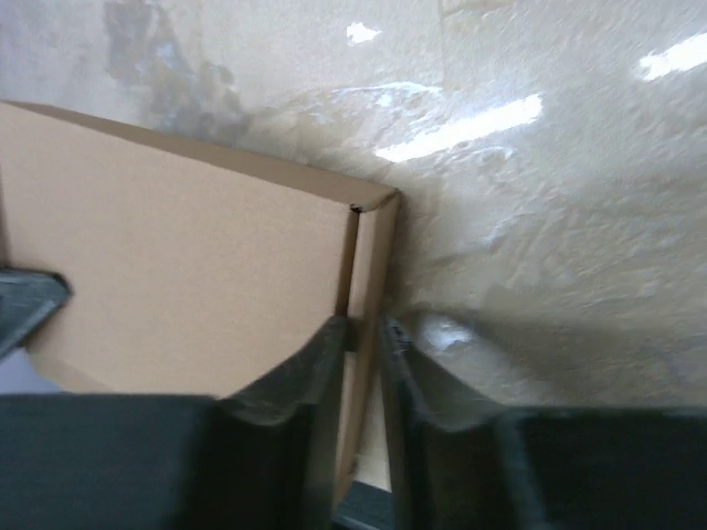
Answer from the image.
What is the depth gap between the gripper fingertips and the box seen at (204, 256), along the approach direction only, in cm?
3.2 centimeters more.
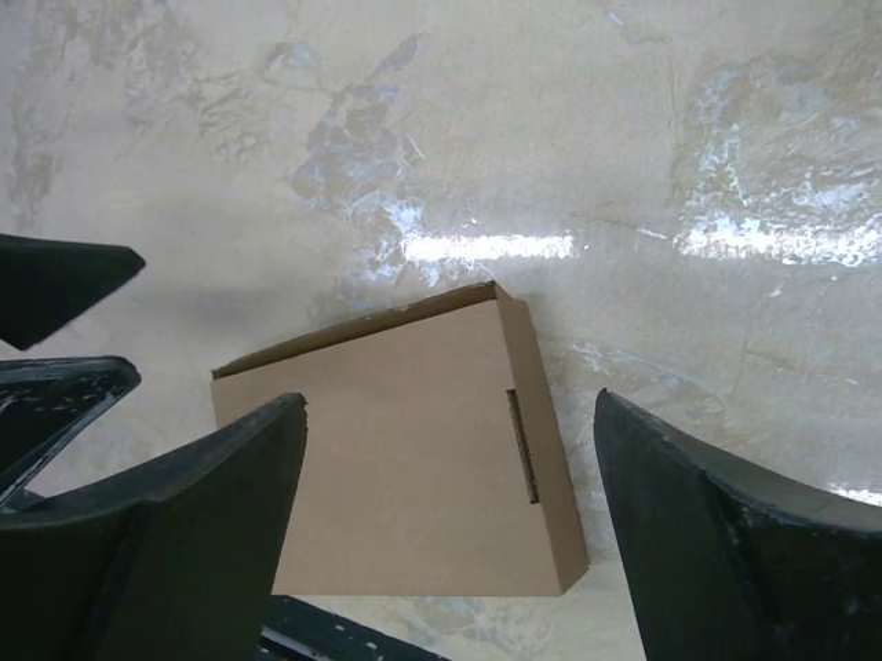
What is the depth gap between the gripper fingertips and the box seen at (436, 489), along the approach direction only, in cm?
2.7 centimeters more.
